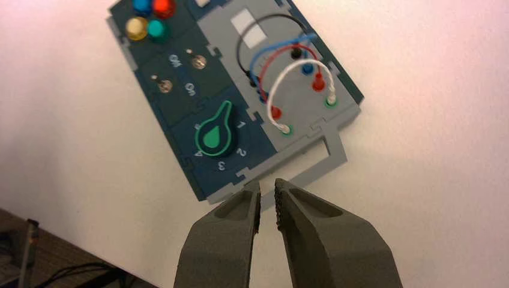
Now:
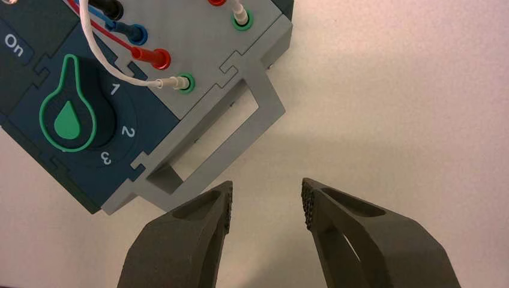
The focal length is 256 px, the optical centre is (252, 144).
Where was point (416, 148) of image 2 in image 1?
[442, 219]
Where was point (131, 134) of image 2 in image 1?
[243, 154]
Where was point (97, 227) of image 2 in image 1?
[174, 223]
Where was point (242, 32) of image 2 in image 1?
[329, 109]
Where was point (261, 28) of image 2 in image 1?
[341, 108]
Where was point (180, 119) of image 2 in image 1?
[277, 151]
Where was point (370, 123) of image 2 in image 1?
[406, 190]
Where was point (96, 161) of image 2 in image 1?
[214, 166]
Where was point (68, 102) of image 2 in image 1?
[217, 126]
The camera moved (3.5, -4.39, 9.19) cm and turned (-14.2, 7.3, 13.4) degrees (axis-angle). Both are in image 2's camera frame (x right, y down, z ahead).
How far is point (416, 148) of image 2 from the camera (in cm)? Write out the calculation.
Match in image 1: (442, 219)
Lens distortion: small
Without the rotation = (442, 219) rotated by (14.2, -7.3, -13.4) degrees = (396, 113)
Shift in y = 113 − 148 = -35 px
Pixels from centre = 113 − 144 = -31 px
Depth = (focal length × move down − pixels from centre × move ahead) / shift = (256 × (-4.39) − (-31) × 9.19) / (-35) = (-1123.84 − (-284.89)) / (-35) = -838.95 / (-35) = 24.0 cm
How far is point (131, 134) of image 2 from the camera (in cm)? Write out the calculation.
Match in image 1: (243, 154)
Lens distortion: small
Without the rotation = (243, 154) rotated by (14.2, -7.3, -13.4) degrees = (205, 96)
Shift in x = 205 − 131 = 74 px
Pixels from centre = 205 − 252 = -47 px
Depth = (focal length × move right − pixels from centre × move ahead) / shift = (256 × 3.5 − (-47) × 9.19) / 74 = (896 − (-431.93)) / 74 = 1327.93 / 74 = 17.9 cm
